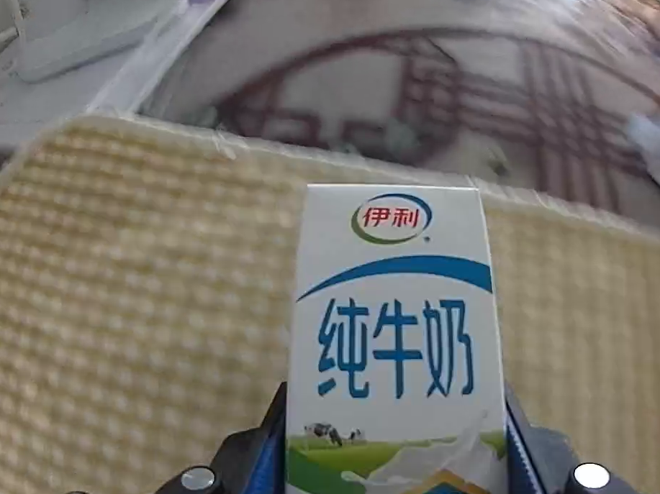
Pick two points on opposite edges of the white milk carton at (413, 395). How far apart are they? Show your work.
Physical size ≈ 4.8 cm
Edge pixels: (288, 395), (503, 395)
Apparent size = 503 − 288 = 215 px
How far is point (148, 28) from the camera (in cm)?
23.4
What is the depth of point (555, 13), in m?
0.33
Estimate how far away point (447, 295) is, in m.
0.10
